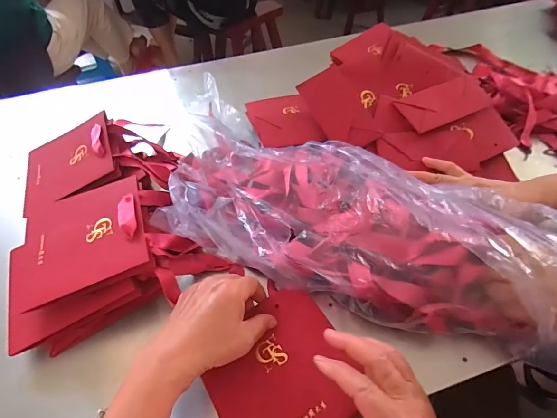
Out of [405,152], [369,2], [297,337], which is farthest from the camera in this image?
[369,2]

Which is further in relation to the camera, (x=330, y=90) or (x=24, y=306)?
(x=330, y=90)

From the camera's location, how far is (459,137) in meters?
0.51

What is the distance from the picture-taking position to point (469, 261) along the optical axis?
337mm

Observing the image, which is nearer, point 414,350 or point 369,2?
point 414,350

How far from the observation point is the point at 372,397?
0.26 metres

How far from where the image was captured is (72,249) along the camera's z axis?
389mm

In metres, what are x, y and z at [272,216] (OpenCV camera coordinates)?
(-0.007, 0.008, 0.391)

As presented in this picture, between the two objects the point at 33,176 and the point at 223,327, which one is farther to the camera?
the point at 33,176

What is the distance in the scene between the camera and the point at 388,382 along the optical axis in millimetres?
275

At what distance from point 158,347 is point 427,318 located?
25.5 cm

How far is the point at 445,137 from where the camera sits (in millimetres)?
504

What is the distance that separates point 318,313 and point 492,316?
18.2 cm

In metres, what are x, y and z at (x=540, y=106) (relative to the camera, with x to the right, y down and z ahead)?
(0.437, -0.172, 0.570)

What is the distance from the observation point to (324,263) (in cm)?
35.6

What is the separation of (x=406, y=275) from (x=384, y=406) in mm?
131

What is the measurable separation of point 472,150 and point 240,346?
425 mm

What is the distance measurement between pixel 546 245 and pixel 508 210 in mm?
48

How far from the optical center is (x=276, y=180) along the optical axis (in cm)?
44.6

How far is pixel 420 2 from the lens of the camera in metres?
2.20

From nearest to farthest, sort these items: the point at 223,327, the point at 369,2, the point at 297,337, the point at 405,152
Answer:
the point at 223,327, the point at 297,337, the point at 405,152, the point at 369,2

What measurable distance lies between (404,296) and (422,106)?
31.3 cm

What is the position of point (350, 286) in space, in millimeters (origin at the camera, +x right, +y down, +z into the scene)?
(74, 79, 348)
